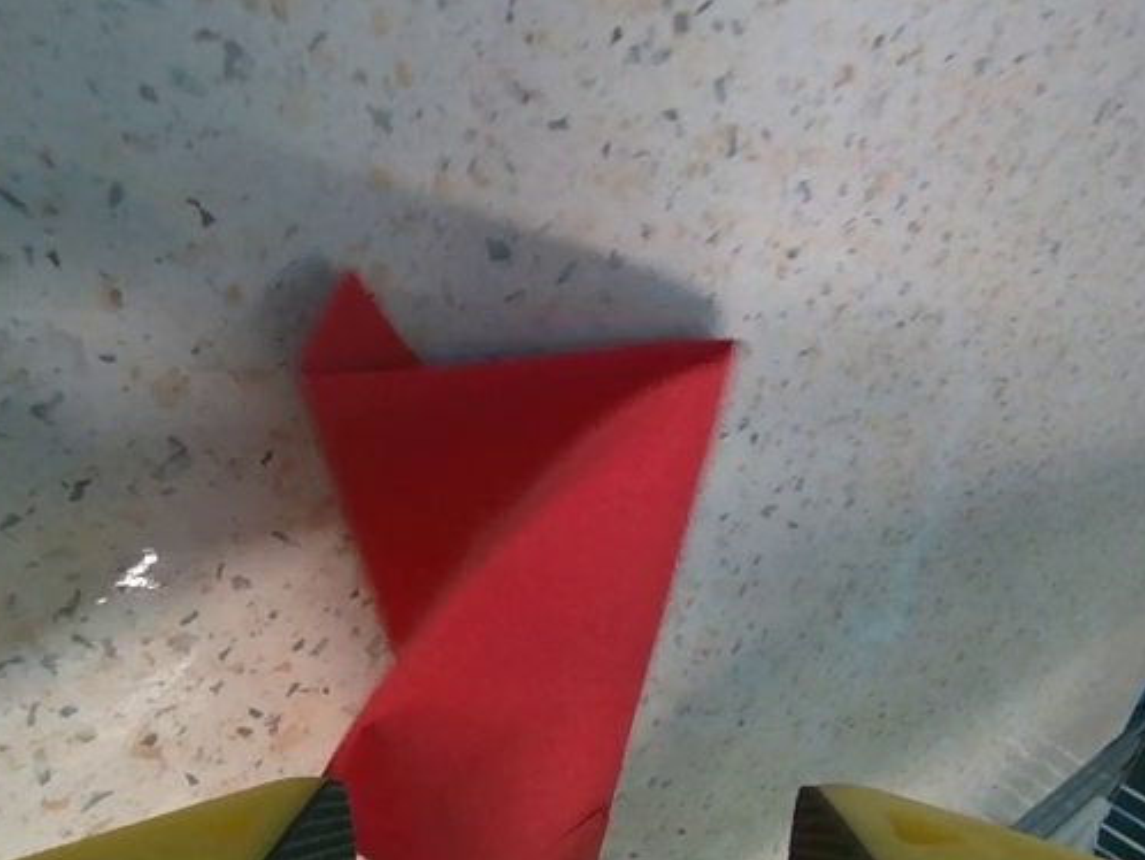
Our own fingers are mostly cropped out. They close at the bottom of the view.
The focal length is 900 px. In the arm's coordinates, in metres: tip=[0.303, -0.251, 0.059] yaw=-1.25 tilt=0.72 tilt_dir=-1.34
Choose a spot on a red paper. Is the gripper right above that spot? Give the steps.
Red paper: pixel (516, 493)
Spot straight below the gripper: (342, 605)
Gap right in the picture ~ 0.026 m
Gap up in the picture ~ 0.011 m
Picture right, in the arm's axes = (cos(yaw), sin(yaw)) = (cos(-1.25), sin(-1.25)) = (0.315, -0.949)
Picture up, in the arm's axes = (-sin(yaw), cos(yaw)) = (0.949, 0.315)
Move = gap right * picture right + gap up * picture up = 0.026 * (0.315, -0.949) + 0.011 * (0.949, 0.315) = (0.019, -0.021) m
Target = tip + move = (0.303, -0.251) + (0.019, -0.021) = (0.322, -0.272) m
Length of the move = sqrt(0.019**2 + (-0.021)**2) = 0.028 m
Lined up (within 0.02 m)? 0.028 >= 0.02, so no
